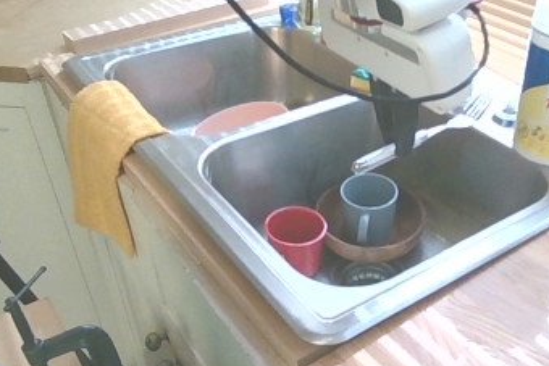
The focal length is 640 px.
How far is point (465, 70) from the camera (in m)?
0.531
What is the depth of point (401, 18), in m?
0.503
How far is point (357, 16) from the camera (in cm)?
56.3
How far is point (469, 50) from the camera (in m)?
0.525
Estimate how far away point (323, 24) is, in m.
0.657
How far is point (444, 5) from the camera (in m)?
0.499
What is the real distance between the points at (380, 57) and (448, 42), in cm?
9.4
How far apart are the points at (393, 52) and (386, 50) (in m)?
0.010
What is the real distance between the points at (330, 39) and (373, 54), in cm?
8.2
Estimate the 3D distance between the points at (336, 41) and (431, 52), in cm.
16.9
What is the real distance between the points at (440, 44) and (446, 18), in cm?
2.4
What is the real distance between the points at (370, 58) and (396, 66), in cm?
4.3
